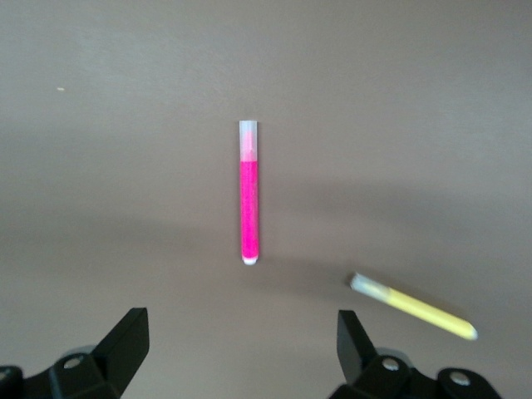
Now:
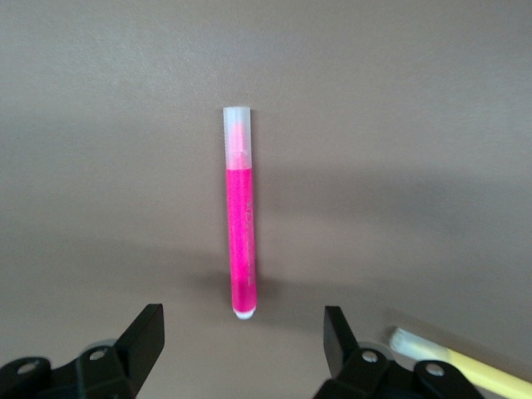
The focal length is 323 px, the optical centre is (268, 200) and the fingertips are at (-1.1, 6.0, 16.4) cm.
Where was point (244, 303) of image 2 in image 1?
[250, 252]
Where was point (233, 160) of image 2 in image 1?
[245, 158]
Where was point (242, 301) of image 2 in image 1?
[248, 250]
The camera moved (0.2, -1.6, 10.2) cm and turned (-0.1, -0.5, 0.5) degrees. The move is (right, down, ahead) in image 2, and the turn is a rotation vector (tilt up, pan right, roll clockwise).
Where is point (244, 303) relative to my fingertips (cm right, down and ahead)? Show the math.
In image 1: (250, 252)
Lens distortion: small
Without the rotation = (250, 252) rotated by (0.1, 0.5, -0.5) degrees = (253, 252)
Disparity in y = 252 - 303 = -51 px
Pixels from centre = 252 - 200 = 52 px
Depth = (focal length * move down - pixels from centre * move ahead) / disparity = (323 * (-1.6) - 52 * 10.2) / (-51) = (-516.8 - 530.4) / (-51) = -1047.2 / (-51) = 20.5 cm
Right of the camera = (x - centre x) * depth / focal length = (244 - 268) * 20.5 / 323 = -1.5 cm
Down from the camera = (y - centre y) * depth / focal length = (303 - 200) * 20.5 / 323 = 6.5 cm
From the fingertips = (right, down, depth) - fingertips = (-1.5, 6.5, 20.5) - (-1.1, 6.0, 16.4) = (-0.4, 0.5, 4.1) cm
Between the fingers? no
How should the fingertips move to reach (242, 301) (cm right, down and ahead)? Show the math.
In image 1: (248, 250)
Lens distortion: small
Without the rotation = (248, 250) rotated by (0.1, 0.5, -0.5) degrees = (251, 250)
Disparity in y = 250 - 301 = -51 px
Pixels from centre = 250 - 200 = 50 px
Depth = (focal length * move down - pixels from centre * move ahead) / disparity = (323 * (-1.6) - 50 * 10.2) / (-51) = (-516.8 - 510) / (-51) = -1026.8 / (-51) = 20.1 cm
Right of the camera = (x - centre x) * depth / focal length = (242 - 268) * 20.1 / 323 = -1.6 cm
Down from the camera = (y - centre y) * depth / focal length = (301 - 200) * 20.1 / 323 = 6.3 cm
From the fingertips = (right, down, depth) - fingertips = (-1.6, 6.3, 20.1) - (-1.1, 6.0, 16.4) = (-0.5, 0.3, 3.7) cm
Between the fingers? no
